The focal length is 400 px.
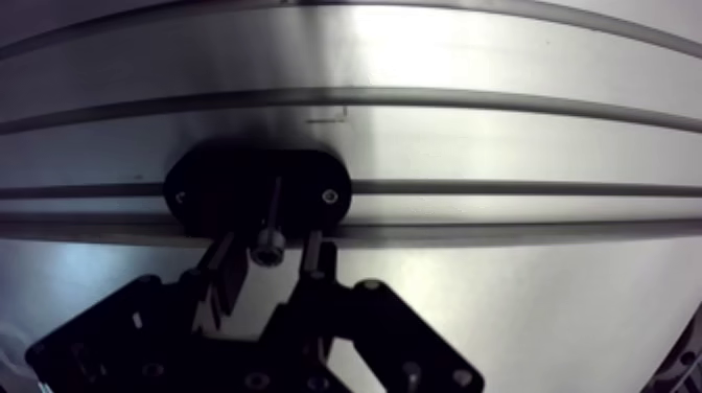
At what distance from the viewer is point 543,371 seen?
0.284m

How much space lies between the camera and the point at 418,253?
22.3cm

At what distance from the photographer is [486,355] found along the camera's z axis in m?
0.270

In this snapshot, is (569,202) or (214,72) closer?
(214,72)

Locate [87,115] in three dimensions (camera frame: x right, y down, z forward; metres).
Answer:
(-0.151, -0.054, 0.193)

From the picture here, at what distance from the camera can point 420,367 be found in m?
0.093

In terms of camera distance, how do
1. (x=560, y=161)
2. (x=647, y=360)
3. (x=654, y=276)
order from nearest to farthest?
(x=560, y=161) → (x=654, y=276) → (x=647, y=360)

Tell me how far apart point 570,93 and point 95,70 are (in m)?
0.258

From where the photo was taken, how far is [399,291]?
0.776 ft

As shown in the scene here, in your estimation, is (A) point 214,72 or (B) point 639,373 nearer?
(A) point 214,72

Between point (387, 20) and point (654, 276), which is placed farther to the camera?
point (654, 276)

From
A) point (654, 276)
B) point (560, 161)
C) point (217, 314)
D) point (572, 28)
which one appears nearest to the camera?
point (217, 314)

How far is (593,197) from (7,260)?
430 mm

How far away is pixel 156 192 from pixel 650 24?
0.304m

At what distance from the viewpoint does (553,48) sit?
0.173 metres

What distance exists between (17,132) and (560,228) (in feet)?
1.179

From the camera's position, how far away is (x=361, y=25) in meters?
0.172

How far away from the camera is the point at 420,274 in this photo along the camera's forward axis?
230 millimetres

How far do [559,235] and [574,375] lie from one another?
0.164m

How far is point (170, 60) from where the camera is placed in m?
0.179

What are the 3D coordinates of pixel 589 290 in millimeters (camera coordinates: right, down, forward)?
(170, 58, 239)

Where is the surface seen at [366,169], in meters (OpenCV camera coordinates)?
(0.010, -0.020, 0.209)

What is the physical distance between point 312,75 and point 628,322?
11.91 inches
